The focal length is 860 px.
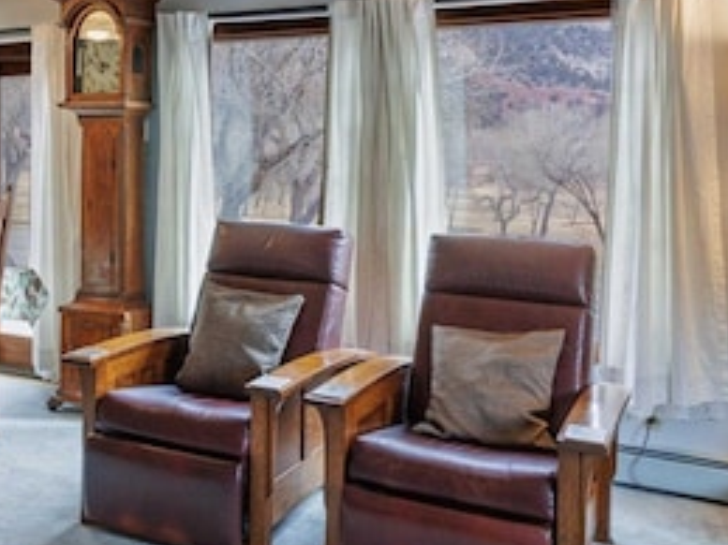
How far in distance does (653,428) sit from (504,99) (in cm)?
141

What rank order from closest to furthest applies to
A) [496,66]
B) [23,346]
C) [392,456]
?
1. [392,456]
2. [496,66]
3. [23,346]

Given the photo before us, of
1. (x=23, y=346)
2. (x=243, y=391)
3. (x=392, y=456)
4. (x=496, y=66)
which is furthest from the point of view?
(x=23, y=346)

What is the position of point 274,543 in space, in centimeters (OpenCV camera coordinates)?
(-30, 85, 289)

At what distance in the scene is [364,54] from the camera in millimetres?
3644

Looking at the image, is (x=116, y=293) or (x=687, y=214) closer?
(x=687, y=214)

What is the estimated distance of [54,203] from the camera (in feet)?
14.6

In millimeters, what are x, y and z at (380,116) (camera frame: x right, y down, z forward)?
(64, -679, 3654)

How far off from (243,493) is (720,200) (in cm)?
203

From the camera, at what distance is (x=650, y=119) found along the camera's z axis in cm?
329

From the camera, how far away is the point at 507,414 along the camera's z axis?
2.68 meters

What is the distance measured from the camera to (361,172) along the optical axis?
3.72 metres

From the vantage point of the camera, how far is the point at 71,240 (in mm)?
4454

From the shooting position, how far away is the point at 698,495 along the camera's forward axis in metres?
3.49

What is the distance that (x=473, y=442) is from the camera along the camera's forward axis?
2664mm

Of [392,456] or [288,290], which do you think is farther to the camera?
[288,290]

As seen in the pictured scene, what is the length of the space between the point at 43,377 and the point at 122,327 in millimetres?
1004

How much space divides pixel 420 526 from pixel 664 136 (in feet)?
5.70

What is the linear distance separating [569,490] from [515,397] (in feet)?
1.36

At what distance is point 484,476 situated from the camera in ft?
7.90

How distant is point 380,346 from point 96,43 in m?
1.96

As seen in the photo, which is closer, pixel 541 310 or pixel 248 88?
pixel 541 310

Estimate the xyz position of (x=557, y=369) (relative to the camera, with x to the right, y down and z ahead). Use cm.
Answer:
(58, 28, 277)
